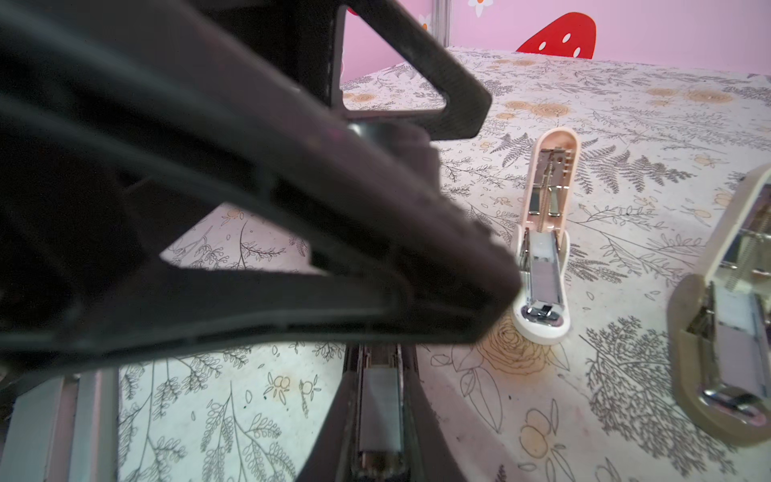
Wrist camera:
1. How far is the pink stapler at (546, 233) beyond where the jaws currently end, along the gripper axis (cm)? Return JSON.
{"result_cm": 8}
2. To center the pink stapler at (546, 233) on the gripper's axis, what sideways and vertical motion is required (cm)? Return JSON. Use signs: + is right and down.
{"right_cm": 10, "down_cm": -1}
